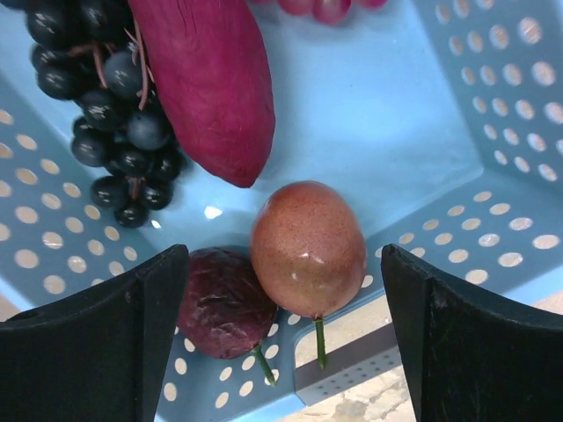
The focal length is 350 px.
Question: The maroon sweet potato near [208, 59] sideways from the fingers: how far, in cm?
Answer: 2.8 centimeters left

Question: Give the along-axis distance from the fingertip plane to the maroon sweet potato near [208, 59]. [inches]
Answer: about 1.6 inches

